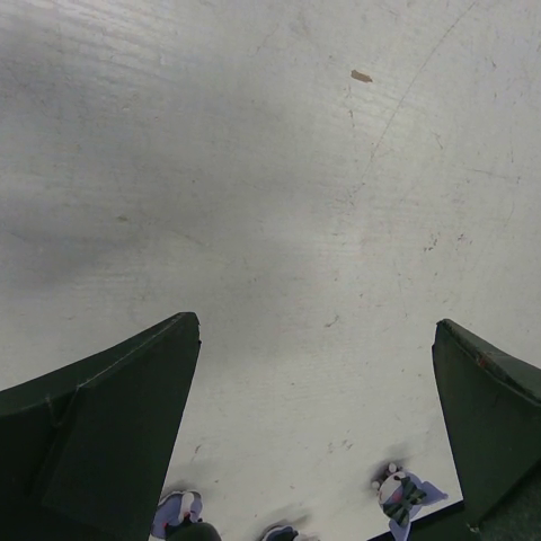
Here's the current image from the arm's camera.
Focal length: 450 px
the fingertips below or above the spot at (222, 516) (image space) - Above.
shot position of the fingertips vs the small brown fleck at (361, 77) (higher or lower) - Lower.
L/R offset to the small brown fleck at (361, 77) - 18mm to the right.
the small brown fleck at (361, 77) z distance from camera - 207mm.
